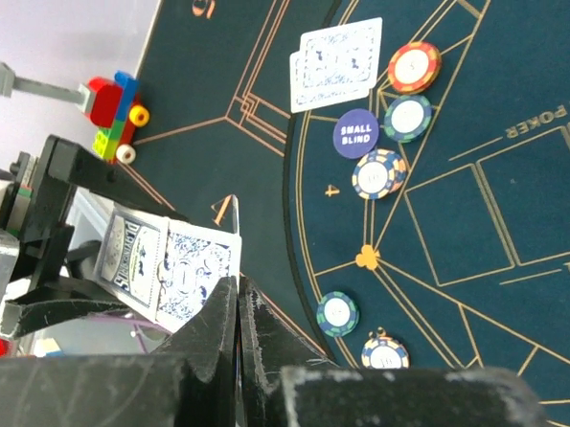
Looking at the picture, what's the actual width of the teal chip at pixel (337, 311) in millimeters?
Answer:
41mm
